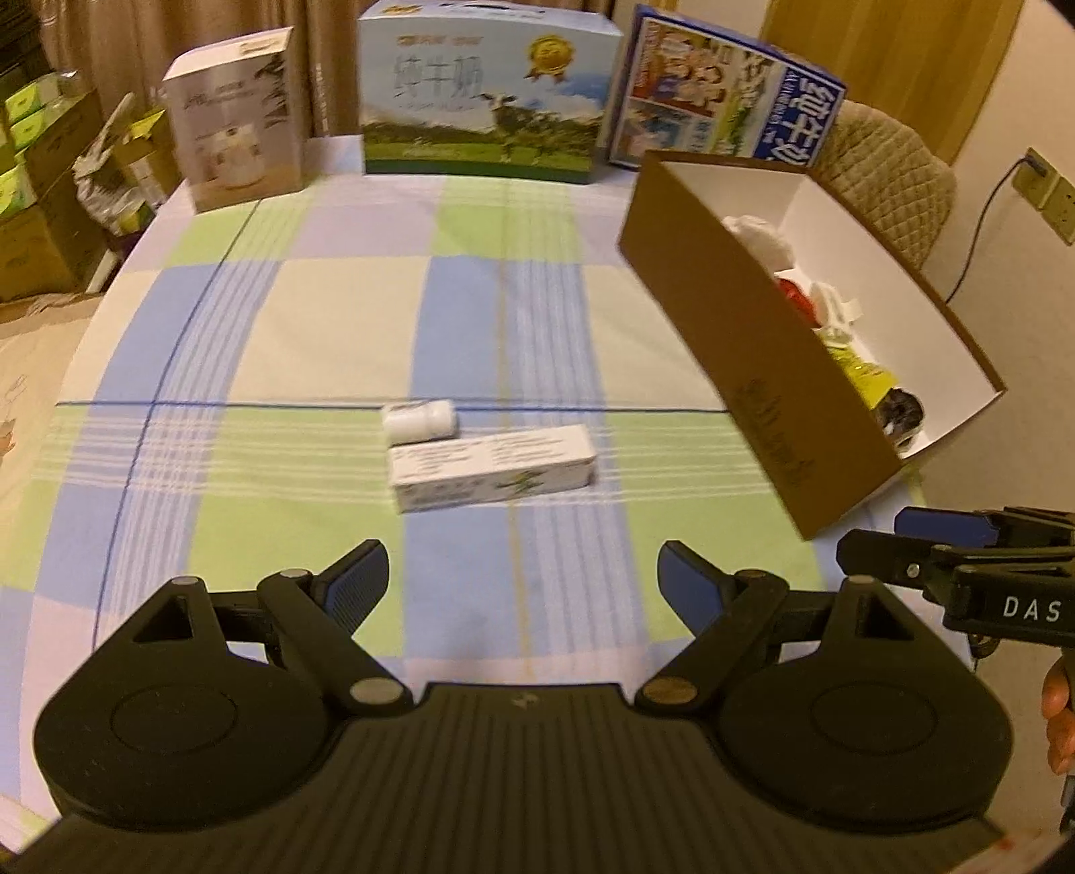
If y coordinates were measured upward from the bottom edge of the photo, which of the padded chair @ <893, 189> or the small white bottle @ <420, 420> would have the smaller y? the small white bottle
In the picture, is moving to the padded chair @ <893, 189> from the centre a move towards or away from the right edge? towards
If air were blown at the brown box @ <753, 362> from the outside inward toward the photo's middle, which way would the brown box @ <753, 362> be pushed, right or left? left
